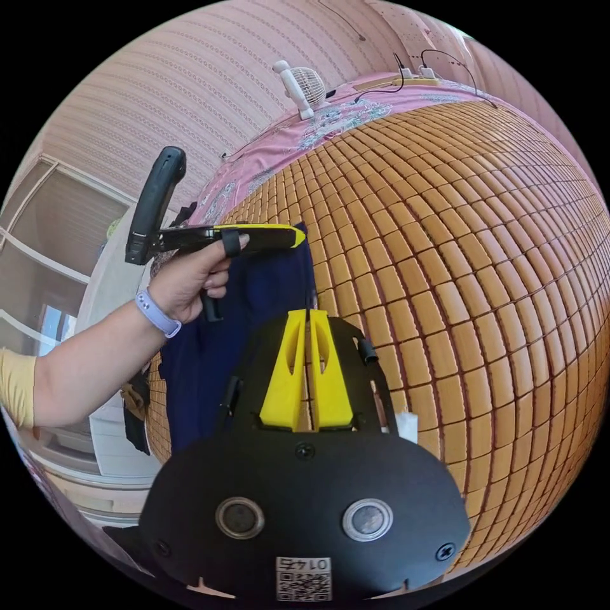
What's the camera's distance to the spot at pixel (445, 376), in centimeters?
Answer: around 11 cm
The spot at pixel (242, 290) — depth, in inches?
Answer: around 11 in
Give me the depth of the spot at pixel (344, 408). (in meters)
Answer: around 0.06 m
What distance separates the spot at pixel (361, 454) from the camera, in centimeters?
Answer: around 4 cm
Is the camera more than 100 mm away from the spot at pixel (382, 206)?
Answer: yes
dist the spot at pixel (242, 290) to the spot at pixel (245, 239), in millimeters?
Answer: around 110 mm
